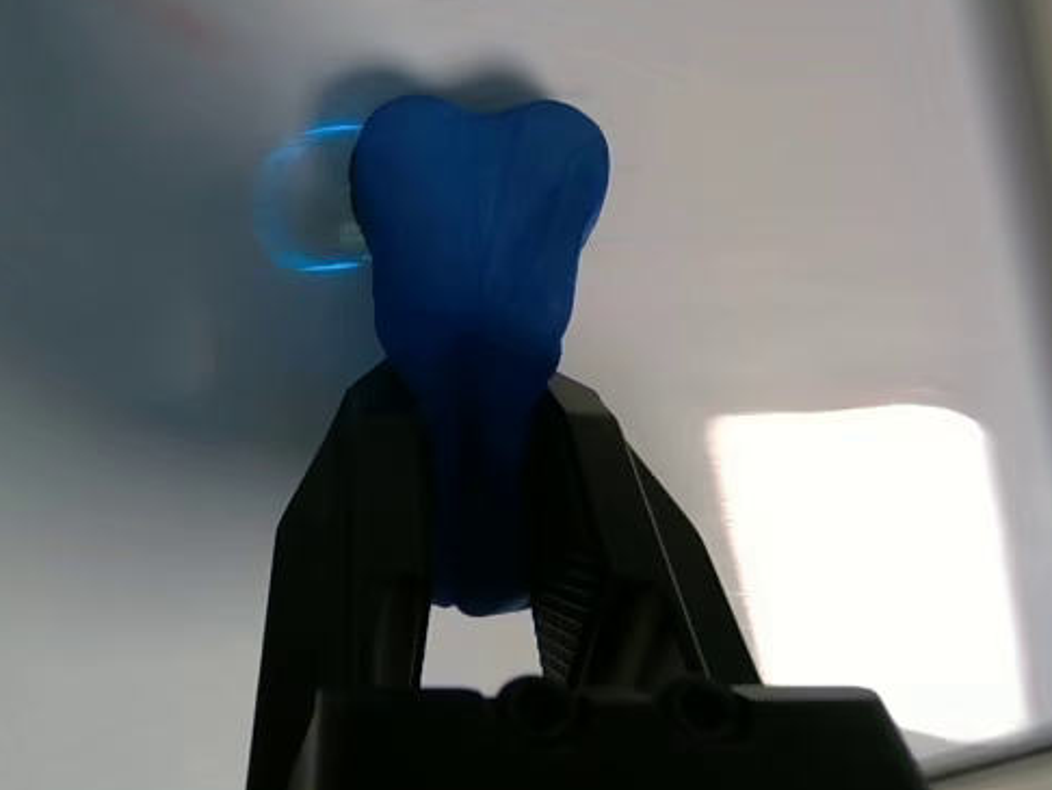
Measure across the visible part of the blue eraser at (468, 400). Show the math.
Real size ≈ 7.2 cm
Endpoints: (458, 608), (482, 113)
Size in the image = √((482 − 458)² + (608 − 113)²) = 496 px
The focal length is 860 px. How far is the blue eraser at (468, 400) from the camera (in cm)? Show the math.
Depth = focal length × real size / size in the image = 860 × 7.2 / 496 = 12.5 cm
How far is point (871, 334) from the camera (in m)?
0.163
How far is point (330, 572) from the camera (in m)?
0.088
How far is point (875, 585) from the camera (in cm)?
18.1
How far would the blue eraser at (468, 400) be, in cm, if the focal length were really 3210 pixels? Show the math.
Depth = focal length × real size / size in the image = 3210 × 7.2 / 496 = 46.6 cm
